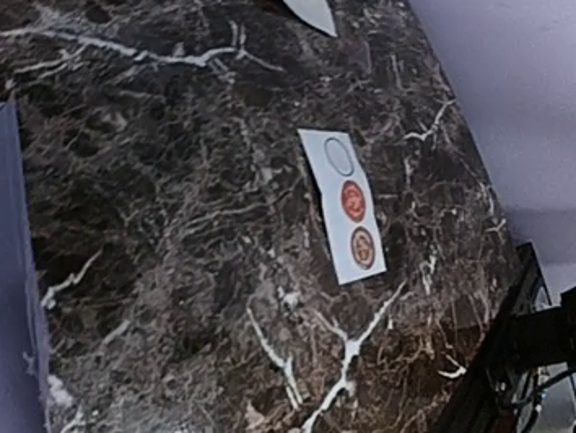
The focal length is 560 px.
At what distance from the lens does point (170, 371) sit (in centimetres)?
26.2

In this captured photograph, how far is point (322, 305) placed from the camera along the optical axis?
0.365m

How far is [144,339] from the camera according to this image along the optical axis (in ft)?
0.841

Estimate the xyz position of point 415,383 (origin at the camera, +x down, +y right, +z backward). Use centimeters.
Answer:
(13.3, 10.4, -42.9)

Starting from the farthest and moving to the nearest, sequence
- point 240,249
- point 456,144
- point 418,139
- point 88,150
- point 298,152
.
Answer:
point 456,144 → point 418,139 → point 298,152 → point 240,249 → point 88,150

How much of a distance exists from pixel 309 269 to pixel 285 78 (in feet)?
0.469

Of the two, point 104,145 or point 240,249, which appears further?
point 240,249

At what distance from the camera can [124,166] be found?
0.275 meters

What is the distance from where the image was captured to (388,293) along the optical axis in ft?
1.412

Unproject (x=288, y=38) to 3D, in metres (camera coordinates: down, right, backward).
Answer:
(-0.141, 0.003, -0.428)

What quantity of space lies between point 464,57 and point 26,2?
2.066ft

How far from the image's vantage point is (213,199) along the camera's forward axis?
0.317 meters

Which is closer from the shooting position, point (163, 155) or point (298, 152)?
point (163, 155)

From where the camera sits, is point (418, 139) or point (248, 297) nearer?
point (248, 297)

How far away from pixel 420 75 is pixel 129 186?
438mm

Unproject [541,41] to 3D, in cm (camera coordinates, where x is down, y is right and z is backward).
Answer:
(-22.4, 34.5, -67.4)

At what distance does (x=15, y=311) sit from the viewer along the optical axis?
8.26 inches

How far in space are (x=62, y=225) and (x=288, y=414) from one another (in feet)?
0.560

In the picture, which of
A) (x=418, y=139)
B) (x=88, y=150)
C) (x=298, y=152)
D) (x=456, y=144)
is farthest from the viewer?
(x=456, y=144)

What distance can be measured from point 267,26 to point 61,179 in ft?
0.752

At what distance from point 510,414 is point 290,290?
352 mm

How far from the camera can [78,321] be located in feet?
0.765

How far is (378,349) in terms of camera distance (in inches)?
15.82
